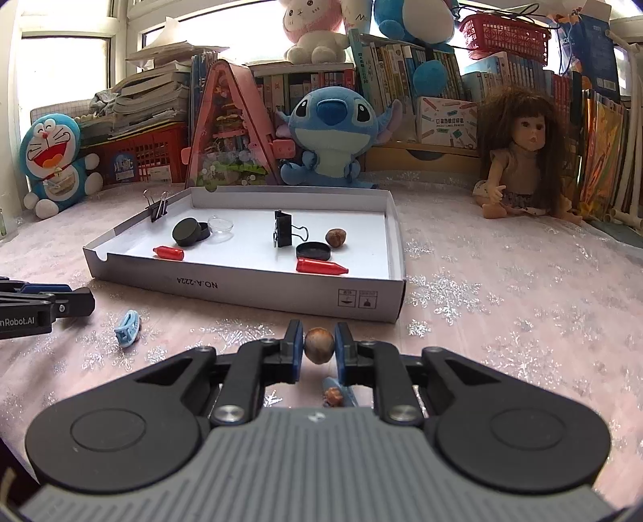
camera-to-doll @ (519, 161) distance: 412 millimetres
the small brown nut @ (318, 344) camera distance: 128 millimetres
the spot at pixel (308, 434) z-depth: 50 millimetres
depth at the box @ (249, 291): 212 millimetres
the light blue hair clip @ (127, 327) camera range: 174 millimetres
3D dist the doll @ (519, 161) to the light blue hair clip @ (127, 327): 575 millimetres
the spot at pixel (320, 349) depth: 128 millimetres
depth to the spot at pixel (178, 121): 548 millimetres
